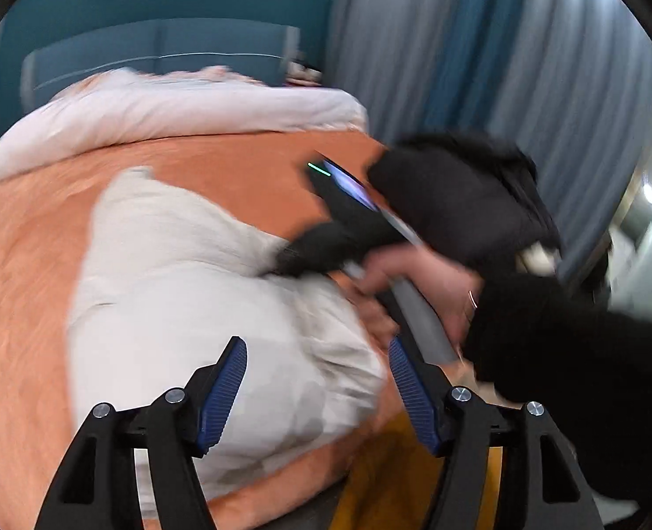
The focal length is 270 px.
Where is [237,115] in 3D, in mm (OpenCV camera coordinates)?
(-306, -529, 822)

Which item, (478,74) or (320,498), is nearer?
(320,498)

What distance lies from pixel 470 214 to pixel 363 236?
1.243 feet

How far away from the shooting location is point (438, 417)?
6.6 centimetres

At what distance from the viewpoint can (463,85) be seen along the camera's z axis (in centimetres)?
105.3

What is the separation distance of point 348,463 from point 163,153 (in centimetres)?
83.8

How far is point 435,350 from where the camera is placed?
7.04 inches

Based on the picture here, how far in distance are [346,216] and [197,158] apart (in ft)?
2.054

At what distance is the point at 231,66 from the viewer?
1.307 metres

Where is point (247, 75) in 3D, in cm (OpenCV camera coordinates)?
(-49.9, -123.5, 139.8)

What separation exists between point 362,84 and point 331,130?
2.742 ft

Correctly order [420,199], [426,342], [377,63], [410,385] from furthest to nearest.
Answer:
[377,63] → [420,199] → [426,342] → [410,385]

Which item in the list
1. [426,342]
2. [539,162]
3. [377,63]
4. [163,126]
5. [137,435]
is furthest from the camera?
[377,63]

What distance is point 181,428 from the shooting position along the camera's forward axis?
59 millimetres

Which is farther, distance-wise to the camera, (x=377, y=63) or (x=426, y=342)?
(x=377, y=63)

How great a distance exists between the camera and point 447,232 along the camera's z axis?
483mm

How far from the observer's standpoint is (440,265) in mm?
189

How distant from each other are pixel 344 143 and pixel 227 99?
47.9cm

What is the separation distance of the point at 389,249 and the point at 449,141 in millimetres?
482

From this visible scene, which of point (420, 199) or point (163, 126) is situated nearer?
point (420, 199)

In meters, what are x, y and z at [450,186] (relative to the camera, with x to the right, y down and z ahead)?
(0.258, -0.164, 0.507)

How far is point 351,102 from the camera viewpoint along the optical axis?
3.843 ft

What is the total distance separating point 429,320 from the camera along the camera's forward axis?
0.617 feet
